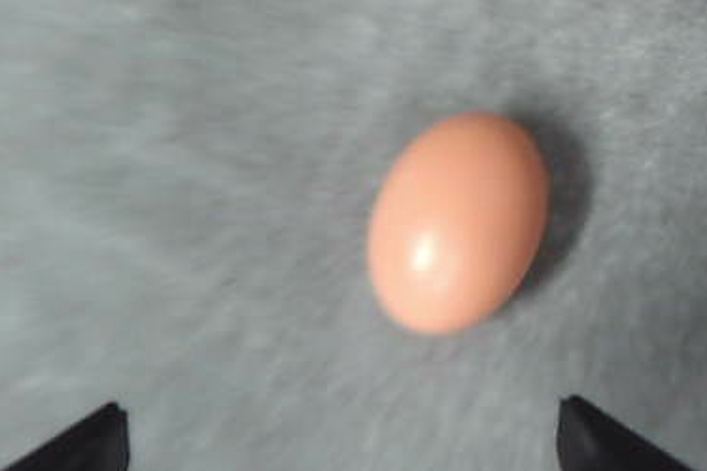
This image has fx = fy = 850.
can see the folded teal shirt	no
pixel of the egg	(456, 222)
